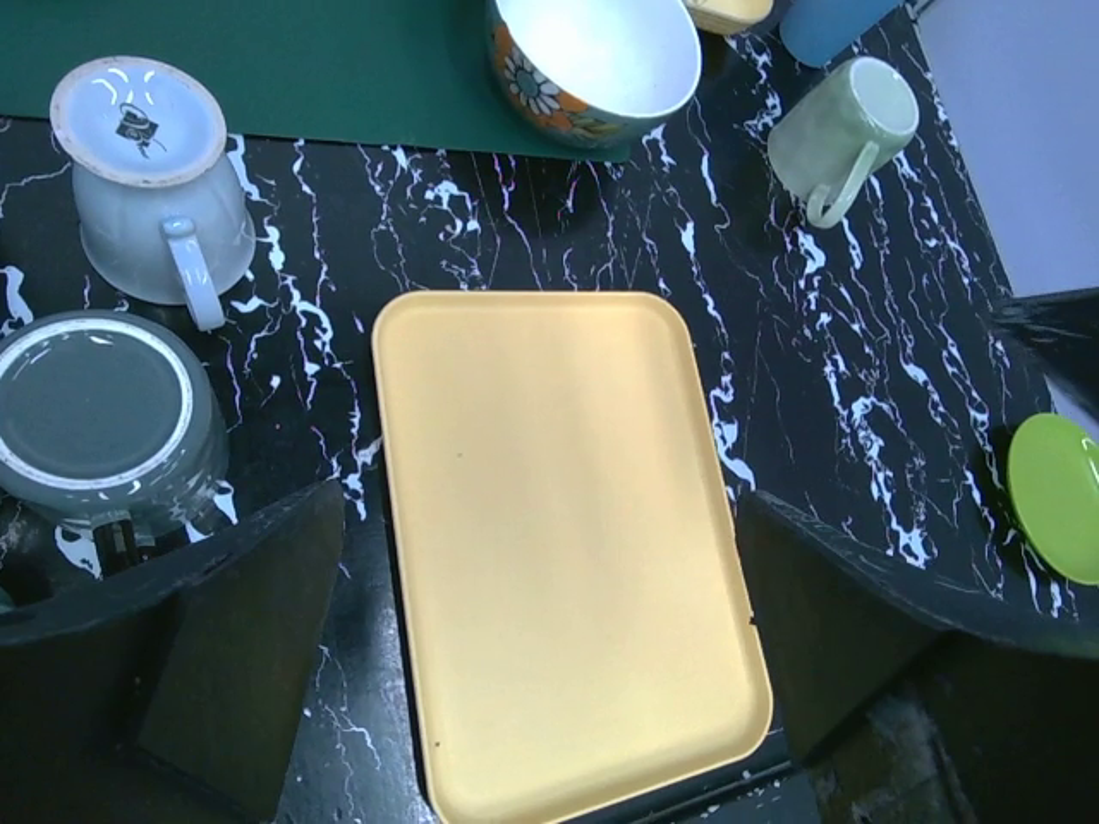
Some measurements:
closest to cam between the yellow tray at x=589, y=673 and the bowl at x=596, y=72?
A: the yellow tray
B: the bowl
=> A
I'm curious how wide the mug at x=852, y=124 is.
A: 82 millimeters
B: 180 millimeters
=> A
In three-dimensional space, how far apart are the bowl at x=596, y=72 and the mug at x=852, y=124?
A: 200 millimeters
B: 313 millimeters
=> A
